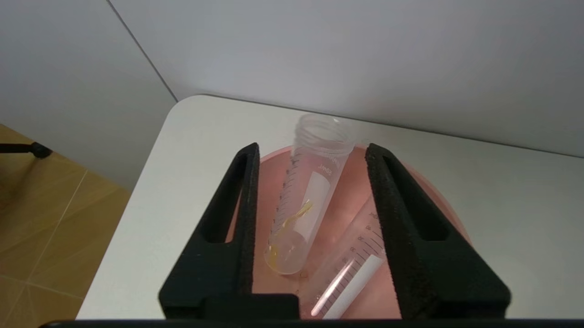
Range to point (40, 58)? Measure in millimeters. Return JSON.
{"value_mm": 280}
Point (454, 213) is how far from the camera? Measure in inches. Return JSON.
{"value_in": 6.3}
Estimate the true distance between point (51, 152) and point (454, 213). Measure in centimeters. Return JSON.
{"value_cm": 145.3}
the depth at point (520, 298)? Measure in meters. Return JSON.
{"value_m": 0.208}
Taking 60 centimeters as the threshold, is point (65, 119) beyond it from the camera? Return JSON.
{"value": false}
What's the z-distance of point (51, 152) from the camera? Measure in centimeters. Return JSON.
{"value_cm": 117.0}
